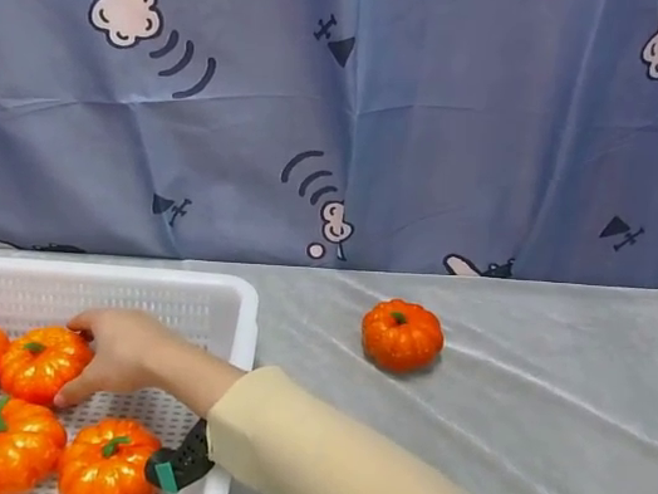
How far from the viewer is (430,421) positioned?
23.51 inches

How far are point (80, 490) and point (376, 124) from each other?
461mm

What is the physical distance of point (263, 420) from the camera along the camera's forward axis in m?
0.387

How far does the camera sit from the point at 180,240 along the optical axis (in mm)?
744

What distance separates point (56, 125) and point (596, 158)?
1.977 feet

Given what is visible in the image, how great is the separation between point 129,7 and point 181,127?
0.151m

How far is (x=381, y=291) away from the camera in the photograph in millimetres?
754

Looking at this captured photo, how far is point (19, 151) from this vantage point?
0.650m

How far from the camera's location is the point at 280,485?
369 mm

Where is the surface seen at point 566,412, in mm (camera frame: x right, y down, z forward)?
(235, 179, 625)

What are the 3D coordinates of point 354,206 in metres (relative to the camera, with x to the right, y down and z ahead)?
(0.029, -0.053, 0.694)

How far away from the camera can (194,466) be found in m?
0.420

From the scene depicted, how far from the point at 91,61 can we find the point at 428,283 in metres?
0.487

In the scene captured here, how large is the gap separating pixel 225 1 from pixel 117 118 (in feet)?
0.604

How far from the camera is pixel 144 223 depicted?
718 mm

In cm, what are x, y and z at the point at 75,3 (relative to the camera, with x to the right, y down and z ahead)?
(-25.1, -26.7, 56.4)

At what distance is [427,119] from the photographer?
662 millimetres
